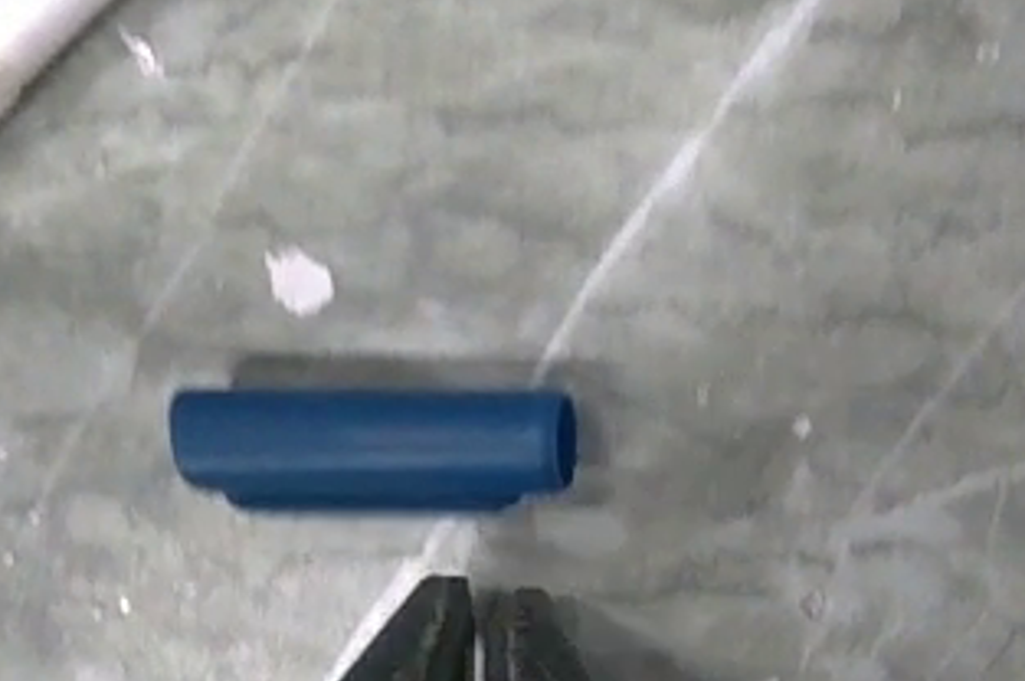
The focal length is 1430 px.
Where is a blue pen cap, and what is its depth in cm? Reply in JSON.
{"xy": [273, 450], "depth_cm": 14.6}
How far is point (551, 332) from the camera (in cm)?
14.7
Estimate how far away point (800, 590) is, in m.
0.15
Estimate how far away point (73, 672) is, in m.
0.17
